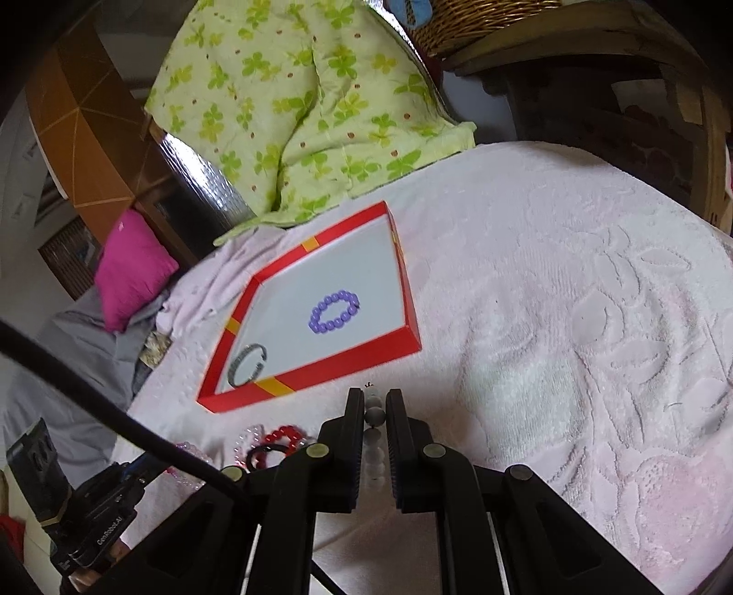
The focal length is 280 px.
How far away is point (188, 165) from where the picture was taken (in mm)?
826

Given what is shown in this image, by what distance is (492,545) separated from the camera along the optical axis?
0.042 metres

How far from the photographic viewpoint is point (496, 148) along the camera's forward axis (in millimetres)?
459

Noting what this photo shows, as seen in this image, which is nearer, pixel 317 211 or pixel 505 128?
pixel 317 211

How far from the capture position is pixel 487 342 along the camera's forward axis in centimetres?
19.4

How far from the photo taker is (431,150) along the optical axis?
535 mm

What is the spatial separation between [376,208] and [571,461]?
38.8 centimetres

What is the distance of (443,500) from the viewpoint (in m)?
0.060

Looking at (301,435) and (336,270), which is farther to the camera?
(336,270)

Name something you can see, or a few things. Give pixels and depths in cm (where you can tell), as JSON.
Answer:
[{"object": "silver bangle", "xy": [247, 363]}, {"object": "purple bead bracelet", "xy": [334, 311]}, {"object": "white bead bracelet", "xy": [374, 414]}, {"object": "red box lid", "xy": [403, 341], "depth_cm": 20.8}, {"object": "red bead bracelet", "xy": [287, 434]}]

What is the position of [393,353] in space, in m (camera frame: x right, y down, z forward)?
(0.017, 0.024, 0.217)

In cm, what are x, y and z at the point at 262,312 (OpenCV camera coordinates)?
(-16.0, -1.5, 39.4)

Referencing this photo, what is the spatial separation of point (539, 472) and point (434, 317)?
0.496ft

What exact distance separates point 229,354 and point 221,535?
352 mm

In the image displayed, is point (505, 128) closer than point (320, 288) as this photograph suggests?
No

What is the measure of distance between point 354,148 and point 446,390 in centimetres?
73.5

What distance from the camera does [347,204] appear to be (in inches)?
23.11

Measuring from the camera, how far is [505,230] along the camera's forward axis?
10.59 inches
